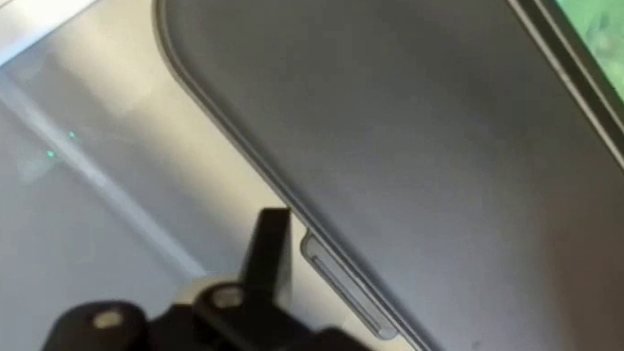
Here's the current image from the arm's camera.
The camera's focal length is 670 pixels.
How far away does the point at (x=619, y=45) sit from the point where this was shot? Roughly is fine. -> 10 inches.
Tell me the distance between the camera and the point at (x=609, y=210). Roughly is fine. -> 10 inches.
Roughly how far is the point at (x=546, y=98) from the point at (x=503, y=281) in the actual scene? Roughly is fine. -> 3 inches.
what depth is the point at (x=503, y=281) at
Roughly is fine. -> 9 inches.
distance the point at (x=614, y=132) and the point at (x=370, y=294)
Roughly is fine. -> 4 inches.
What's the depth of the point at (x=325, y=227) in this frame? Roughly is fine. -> 8 inches.
